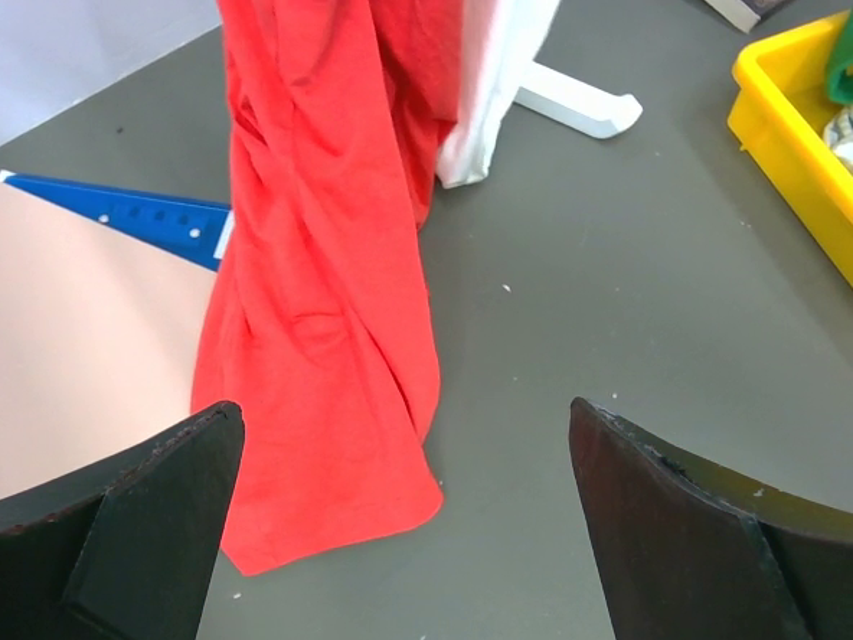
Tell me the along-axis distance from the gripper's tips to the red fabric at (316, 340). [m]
The red fabric at (316, 340): 0.125 meters.
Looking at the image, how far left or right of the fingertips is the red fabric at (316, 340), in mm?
From here, 49 millimeters to the left.
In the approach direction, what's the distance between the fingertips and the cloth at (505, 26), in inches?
10.2 inches from the fingertips.
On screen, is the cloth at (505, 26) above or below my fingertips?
The cloth at (505, 26) appears above the fingertips in the picture.
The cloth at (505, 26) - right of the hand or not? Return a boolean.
True
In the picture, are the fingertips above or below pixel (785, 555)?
In the picture, the fingertips are above pixel (785, 555).
